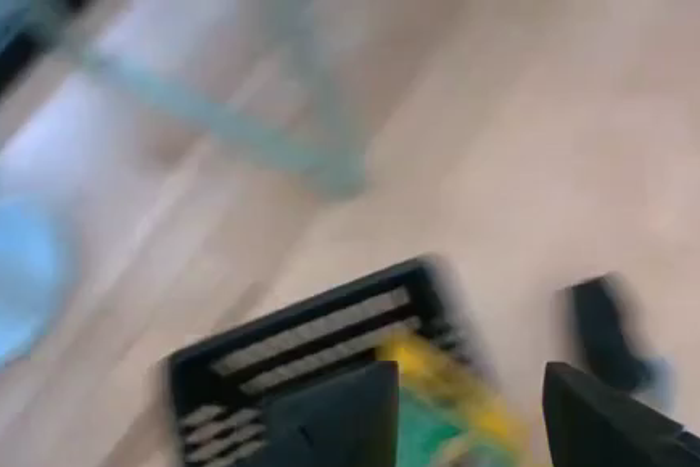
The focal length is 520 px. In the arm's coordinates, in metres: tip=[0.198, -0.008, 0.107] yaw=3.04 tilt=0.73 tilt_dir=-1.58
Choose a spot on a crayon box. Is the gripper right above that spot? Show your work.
Crayon box: at (457, 459)
Going straight down, the gripper lands at: (471, 426)
Offset right in the image ≈ -0.005 m
Offset up in the image ≈ -0.011 m
Image right, in the arm's axes = (cos(yaw), sin(yaw)) = (cos(3.04), sin(3.04)) = (-0.995, 0.101)
Image up, in the arm's axes = (-sin(yaw), cos(yaw)) = (-0.101, -0.995)
Move = offset right * image right + offset up * image up = -0.005 * (-0.995, 0.101) + (-0.011) * (-0.101, -0.995) = (0.006, 0.010) m
New position = tip + move = (0.198, -0.008) + (0.006, 0.010) = (0.204, 0.002) m
Distance to move = sqrt(0.006^2 + 0.010^2) = 0.012 m
Lined up (within 0.02 m)? 0.012 < 0.02, so yes
